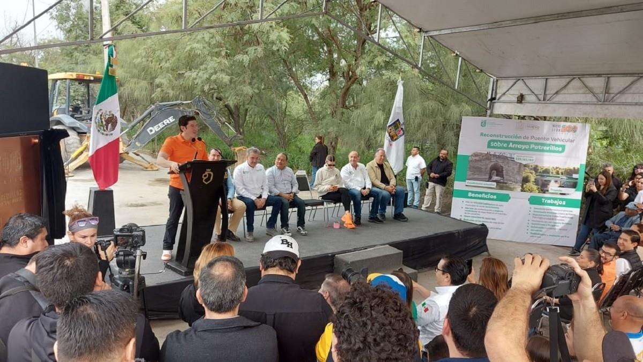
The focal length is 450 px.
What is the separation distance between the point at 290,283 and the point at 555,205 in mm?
6640

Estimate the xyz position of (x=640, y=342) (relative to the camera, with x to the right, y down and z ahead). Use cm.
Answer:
(163, 83, 229)

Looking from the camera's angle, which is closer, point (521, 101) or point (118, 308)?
point (118, 308)

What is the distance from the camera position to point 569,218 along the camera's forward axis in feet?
24.5

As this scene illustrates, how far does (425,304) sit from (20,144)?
3.01 metres

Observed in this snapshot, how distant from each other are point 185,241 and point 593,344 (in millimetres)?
3528

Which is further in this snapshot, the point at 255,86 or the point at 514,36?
the point at 255,86

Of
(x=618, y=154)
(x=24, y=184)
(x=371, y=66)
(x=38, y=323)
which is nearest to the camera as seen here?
(x=38, y=323)

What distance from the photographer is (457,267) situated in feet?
9.47

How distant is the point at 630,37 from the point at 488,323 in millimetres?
5272

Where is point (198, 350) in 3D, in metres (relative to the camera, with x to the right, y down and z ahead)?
(-0.46, 0.64, 1.69)

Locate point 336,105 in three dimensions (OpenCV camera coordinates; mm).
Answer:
(445, -2200, 13078)

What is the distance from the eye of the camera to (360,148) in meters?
11.2

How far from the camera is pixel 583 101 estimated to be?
666 centimetres

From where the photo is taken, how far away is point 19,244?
2.41m

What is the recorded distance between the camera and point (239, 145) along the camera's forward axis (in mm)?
15805

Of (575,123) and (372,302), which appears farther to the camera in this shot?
(575,123)

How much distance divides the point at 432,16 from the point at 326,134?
6990 mm

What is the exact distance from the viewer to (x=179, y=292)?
4113 millimetres

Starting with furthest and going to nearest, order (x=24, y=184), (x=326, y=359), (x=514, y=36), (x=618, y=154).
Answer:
(x=618, y=154) → (x=514, y=36) → (x=24, y=184) → (x=326, y=359)

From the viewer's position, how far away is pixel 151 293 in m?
3.91

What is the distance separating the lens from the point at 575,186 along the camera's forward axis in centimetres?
744

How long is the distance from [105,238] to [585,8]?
5040mm
